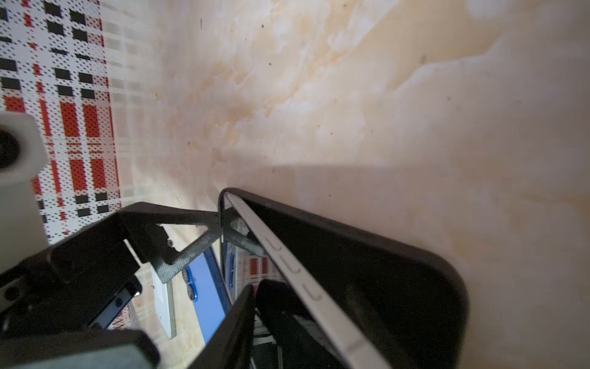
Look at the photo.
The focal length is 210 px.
Query: Move the end effector until it points at the case located at (x=383, y=271) — how far in each direction, sideways and vertical? No need to be exact.
Result: right: 32 mm, then up: 25 mm
